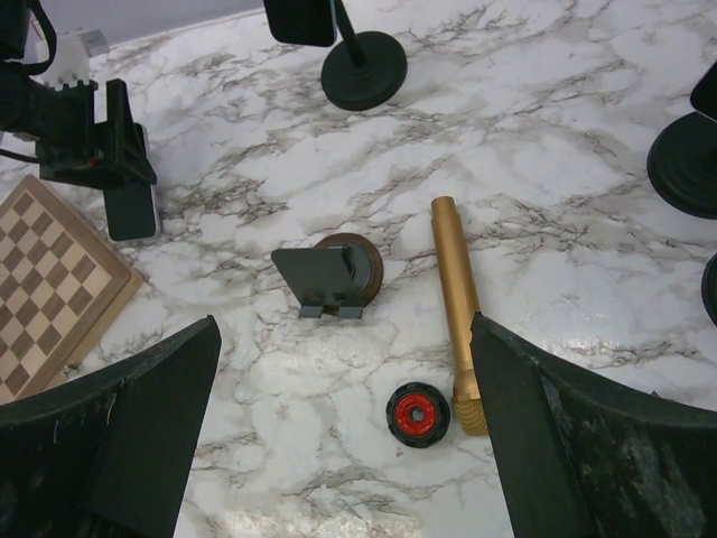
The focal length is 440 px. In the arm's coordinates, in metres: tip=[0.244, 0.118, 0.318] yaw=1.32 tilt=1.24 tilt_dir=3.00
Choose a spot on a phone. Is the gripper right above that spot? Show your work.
Phone: at (297, 21)
Going straight down, the gripper lands at: (442, 393)
Gap right in the picture ≈ -0.100 m
Gap up in the picture ≈ 0.342 m
Picture right, in the arm's axes = (cos(yaw), sin(yaw)) = (cos(1.32), sin(1.32)) = (0.248, 0.969)
Picture up, in the arm's axes = (-sin(yaw), cos(yaw)) = (-0.969, 0.248)
Move = gap right × picture right + gap up × picture up = -0.100 × (0.248, 0.969) + 0.342 × (-0.969, 0.248) = (-0.356, -0.012) m
Target = tip + move = (0.244, 0.118) + (-0.356, -0.012) = (-0.112, 0.106) m
Distance to move = √((-0.356)² + (-0.012)²) = 0.356 m
Lined up (within 0.02 m)? 0.356 ≥ 0.02, so no
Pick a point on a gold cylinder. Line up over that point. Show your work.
Gold cylinder: at (452, 249)
Going straight down, the gripper lands at: (442, 393)
Gap right in the picture ≈ 0.020 m
Gap up in the picture ≈ 0.135 m
Picture right, in the arm's axes = (cos(yaw), sin(yaw)) = (cos(1.32), sin(1.32)) = (0.248, 0.969)
Picture up, in the arm's axes = (-sin(yaw), cos(yaw)) = (-0.969, 0.248)
Move = gap right × picture right + gap up × picture up = 0.020 × (0.248, 0.969) + 0.135 × (-0.969, 0.248) = (-0.126, 0.053) m
Target = tip + move = (0.244, 0.118) + (-0.126, 0.053) = (0.118, 0.171) m
Distance to move = √((-0.126)² + 0.053²) = 0.137 m
Lined up before moving (within 0.02 m)? 0.137 ≥ 0.02, so no
